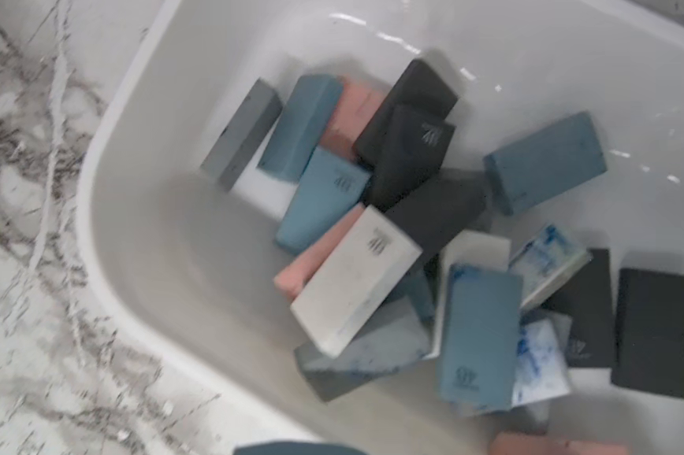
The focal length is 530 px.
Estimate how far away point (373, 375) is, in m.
0.20
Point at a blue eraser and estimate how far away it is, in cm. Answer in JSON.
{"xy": [314, 96], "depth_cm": 22.5}
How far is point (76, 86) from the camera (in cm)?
26.4
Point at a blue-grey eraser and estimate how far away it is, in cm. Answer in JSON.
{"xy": [330, 188], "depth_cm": 21.8}
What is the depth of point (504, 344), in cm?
18.7
